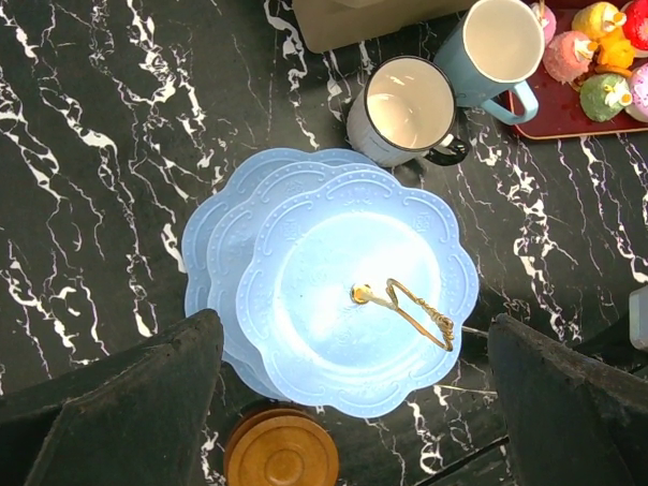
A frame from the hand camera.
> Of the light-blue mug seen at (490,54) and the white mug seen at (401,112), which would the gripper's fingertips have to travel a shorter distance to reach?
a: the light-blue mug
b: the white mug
b
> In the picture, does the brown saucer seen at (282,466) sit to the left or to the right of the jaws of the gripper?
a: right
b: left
b
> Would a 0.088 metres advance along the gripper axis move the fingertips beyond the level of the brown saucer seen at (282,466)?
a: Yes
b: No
a
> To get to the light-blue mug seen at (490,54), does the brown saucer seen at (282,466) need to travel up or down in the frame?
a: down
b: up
b
